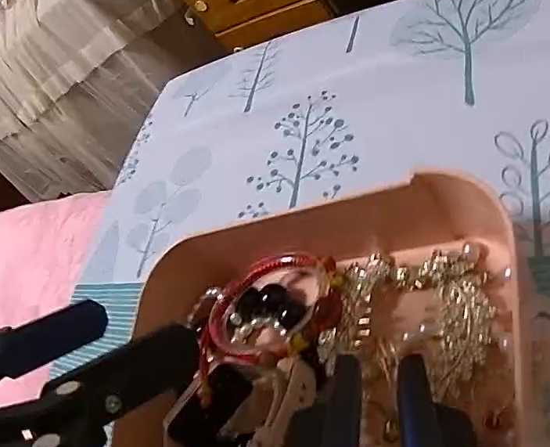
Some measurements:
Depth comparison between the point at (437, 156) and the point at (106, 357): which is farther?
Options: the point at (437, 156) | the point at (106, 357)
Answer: the point at (437, 156)
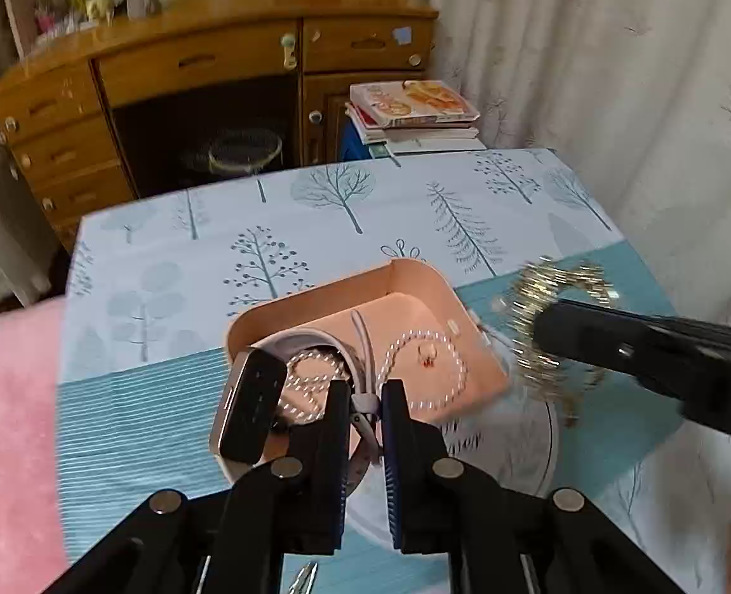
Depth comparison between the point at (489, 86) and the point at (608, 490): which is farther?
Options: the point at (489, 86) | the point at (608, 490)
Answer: the point at (489, 86)
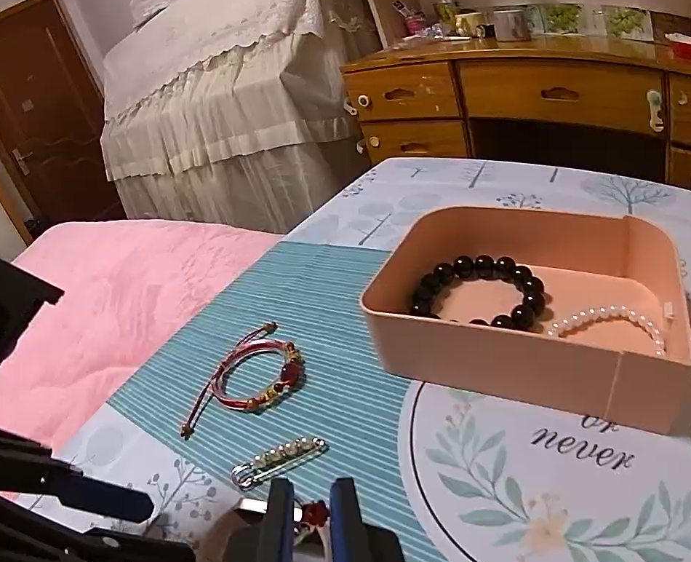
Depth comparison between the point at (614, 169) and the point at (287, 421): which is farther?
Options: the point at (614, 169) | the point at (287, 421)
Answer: the point at (614, 169)
